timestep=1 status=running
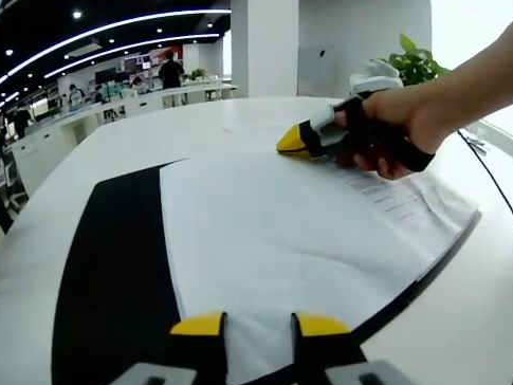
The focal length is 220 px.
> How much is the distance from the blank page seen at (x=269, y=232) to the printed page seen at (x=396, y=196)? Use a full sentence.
A string stretched from the blank page seen at (x=269, y=232) to the printed page seen at (x=396, y=196) would measure 0.154 metres.
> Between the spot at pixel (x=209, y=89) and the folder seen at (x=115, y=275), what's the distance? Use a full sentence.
The 3D distance between the spot at pixel (x=209, y=89) and the folder seen at (x=115, y=275) comes to 2.519 metres.
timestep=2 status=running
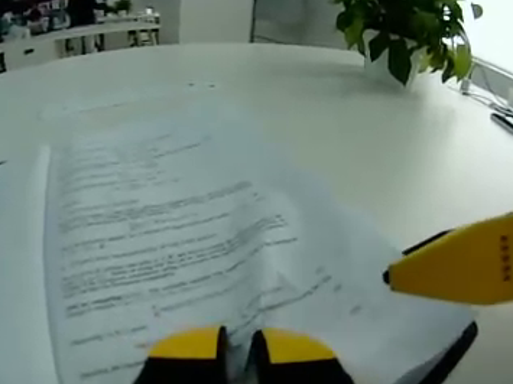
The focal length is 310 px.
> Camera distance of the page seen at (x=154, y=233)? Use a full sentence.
The page seen at (x=154, y=233) sits 0.165 metres from the camera.
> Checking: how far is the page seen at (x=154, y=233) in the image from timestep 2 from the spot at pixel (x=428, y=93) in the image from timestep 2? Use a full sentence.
The segment joining the page seen at (x=154, y=233) in the image from timestep 2 and the spot at pixel (x=428, y=93) in the image from timestep 2 has a length of 0.796 metres.
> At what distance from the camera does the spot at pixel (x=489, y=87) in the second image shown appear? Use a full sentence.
The spot at pixel (x=489, y=87) in the second image shown lies at roughly 1.535 metres from the camera.
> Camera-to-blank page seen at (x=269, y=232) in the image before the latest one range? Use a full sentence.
Relative to the camera, the blank page seen at (x=269, y=232) in the image before the latest one sits at a depth of 0.179 metres.
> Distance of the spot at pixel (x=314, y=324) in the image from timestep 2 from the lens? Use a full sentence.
The spot at pixel (x=314, y=324) in the image from timestep 2 sits 0.124 metres from the camera.
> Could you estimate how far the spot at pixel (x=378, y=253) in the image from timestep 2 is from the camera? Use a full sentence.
From where the picture was taken, the spot at pixel (x=378, y=253) in the image from timestep 2 is about 0.164 metres away.
